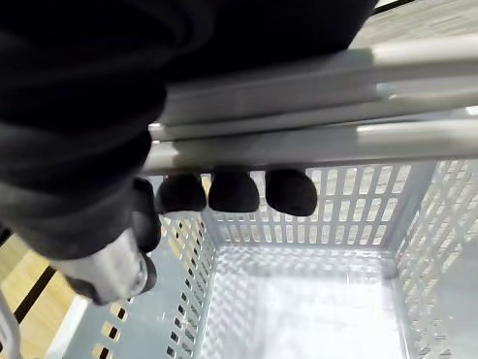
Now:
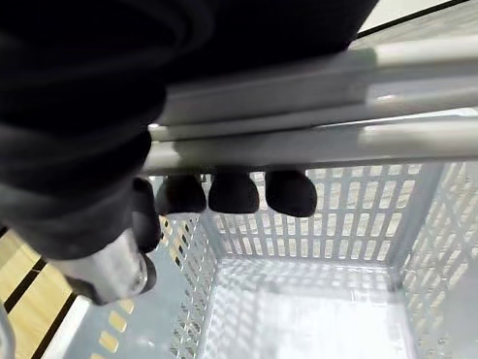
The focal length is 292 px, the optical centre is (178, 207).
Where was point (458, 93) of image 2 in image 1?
on the gripper
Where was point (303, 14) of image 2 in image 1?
on the gripper
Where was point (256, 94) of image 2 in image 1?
on the gripper
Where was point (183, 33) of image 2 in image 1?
on the gripper
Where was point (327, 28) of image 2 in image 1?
on the gripper
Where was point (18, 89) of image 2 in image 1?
on the gripper
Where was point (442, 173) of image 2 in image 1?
out of view
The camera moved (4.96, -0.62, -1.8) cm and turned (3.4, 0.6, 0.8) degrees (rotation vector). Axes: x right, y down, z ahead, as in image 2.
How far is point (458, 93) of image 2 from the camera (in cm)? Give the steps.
In image 1: it moves with the camera, so can't triangulate
Depth ≈ 6.9 cm
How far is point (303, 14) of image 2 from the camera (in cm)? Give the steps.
In image 1: it moves with the camera, so can't triangulate
Depth ≈ 6.2 cm
